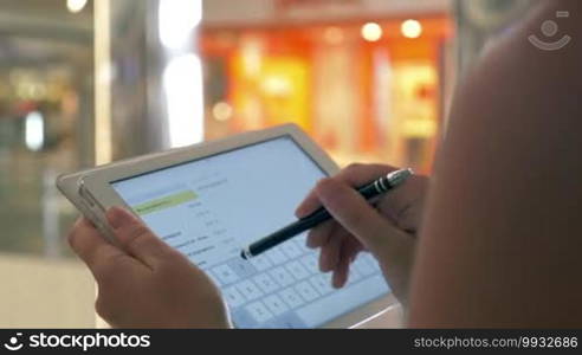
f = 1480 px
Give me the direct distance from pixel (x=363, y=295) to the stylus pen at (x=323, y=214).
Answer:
7.6cm.
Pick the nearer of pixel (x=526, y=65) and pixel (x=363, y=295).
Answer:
Pixel (x=526, y=65).
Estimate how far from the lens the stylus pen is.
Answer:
93.6cm.
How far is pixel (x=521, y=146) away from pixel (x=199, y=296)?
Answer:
21.6cm.
